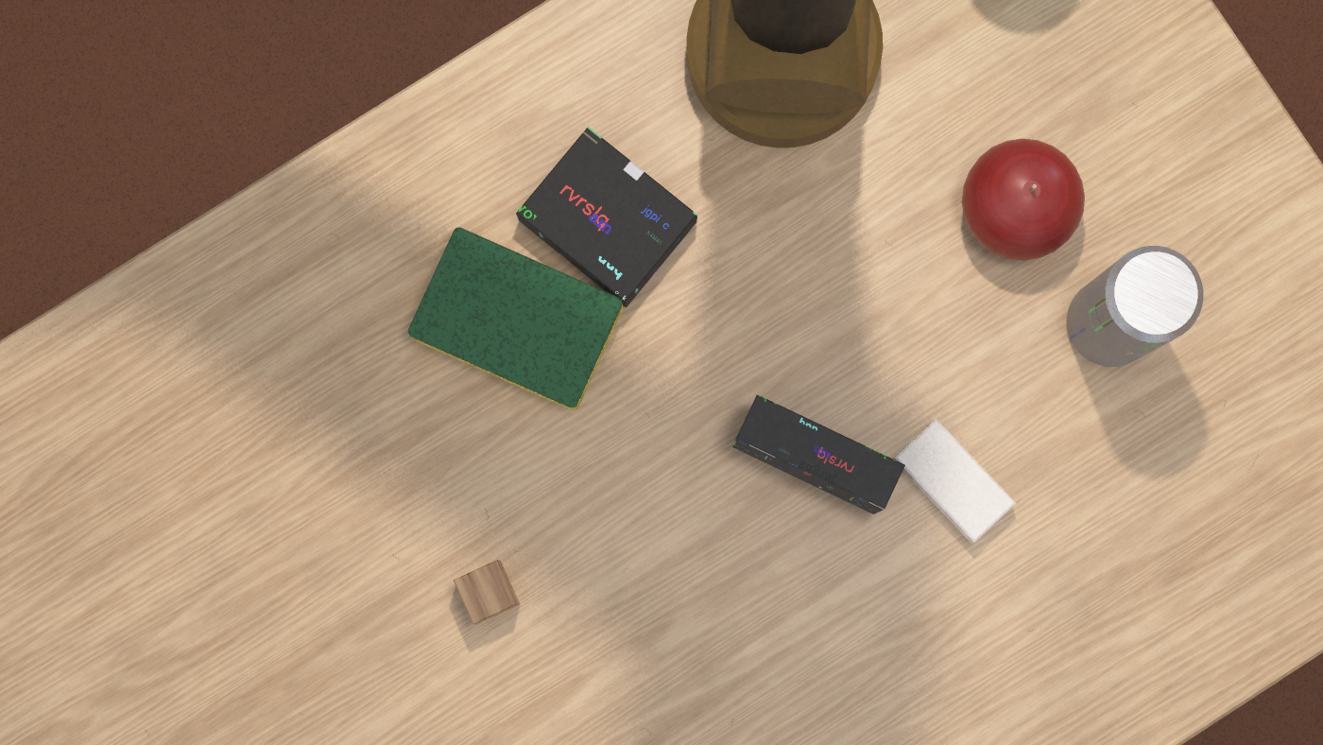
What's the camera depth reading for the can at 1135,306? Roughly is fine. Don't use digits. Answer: one hundred twenty-seven centimetres
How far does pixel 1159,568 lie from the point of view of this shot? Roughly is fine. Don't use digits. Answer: one hundred thirty-nine centimetres
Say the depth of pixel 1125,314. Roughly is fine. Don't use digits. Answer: one hundred twenty-seven centimetres
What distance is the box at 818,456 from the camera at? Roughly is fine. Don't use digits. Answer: one hundred thirty-two centimetres
